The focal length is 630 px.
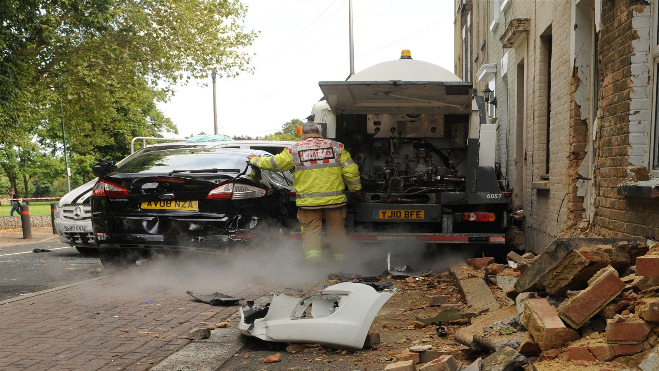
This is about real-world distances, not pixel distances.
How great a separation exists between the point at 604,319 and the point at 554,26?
585 centimetres

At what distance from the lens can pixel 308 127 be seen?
7.66 m

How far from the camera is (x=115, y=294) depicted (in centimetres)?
631

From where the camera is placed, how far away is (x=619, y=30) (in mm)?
5148

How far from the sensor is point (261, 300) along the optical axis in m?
5.99

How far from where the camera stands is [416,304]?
5910mm

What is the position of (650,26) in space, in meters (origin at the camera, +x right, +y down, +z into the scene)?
(2.43, -1.20, 4.76)

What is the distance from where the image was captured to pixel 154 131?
5391 cm

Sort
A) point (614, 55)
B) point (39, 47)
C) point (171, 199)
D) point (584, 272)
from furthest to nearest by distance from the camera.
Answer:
point (39, 47)
point (171, 199)
point (614, 55)
point (584, 272)

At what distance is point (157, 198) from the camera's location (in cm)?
693

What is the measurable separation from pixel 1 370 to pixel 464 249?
5703 millimetres

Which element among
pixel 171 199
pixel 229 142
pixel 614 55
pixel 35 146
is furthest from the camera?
pixel 35 146

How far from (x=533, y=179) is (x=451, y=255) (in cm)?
230

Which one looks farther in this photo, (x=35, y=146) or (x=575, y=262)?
(x=35, y=146)

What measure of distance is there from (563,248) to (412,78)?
6030 mm

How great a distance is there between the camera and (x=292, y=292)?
6.44 metres

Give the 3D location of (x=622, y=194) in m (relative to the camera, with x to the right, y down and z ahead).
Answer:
(2.26, 0.07, 4.85)

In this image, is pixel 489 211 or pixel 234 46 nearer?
pixel 489 211

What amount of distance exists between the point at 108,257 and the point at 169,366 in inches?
146

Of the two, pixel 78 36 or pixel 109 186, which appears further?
pixel 78 36

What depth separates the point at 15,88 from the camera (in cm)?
1486

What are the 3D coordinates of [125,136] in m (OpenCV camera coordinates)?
(-15.62, -3.76, 48.03)

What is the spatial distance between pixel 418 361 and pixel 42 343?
8.65 feet
